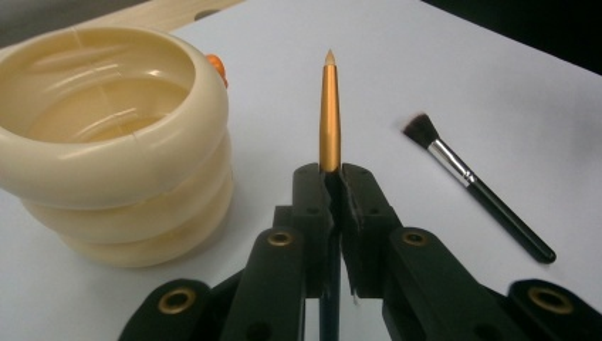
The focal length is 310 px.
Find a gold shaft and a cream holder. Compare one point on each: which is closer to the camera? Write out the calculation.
Gold shaft: pixel (328, 115), depth ≈ 8.6 cm
Cream holder: pixel (115, 155), depth ≈ 11.1 cm
Compare the depths: 8.6 < 11.1
Closer: gold shaft
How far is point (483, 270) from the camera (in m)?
0.208
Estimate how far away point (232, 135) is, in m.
0.249
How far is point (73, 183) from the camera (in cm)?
11.1
